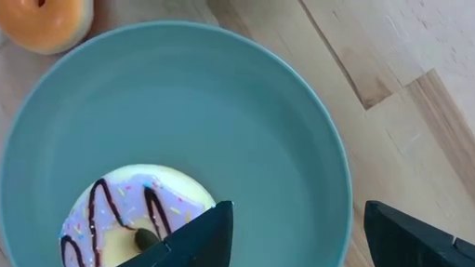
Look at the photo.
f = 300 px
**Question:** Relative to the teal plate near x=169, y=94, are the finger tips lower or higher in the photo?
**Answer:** Lower

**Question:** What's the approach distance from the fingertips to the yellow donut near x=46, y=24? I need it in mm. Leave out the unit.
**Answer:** 74

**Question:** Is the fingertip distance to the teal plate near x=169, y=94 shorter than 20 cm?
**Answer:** Yes

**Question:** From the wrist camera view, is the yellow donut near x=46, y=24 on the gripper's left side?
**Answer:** Yes

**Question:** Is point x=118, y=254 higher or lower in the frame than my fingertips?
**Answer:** Lower

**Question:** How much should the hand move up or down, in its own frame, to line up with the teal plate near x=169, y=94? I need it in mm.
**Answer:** up: 35

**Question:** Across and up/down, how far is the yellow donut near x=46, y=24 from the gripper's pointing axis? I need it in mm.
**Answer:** left: 129, up: 70

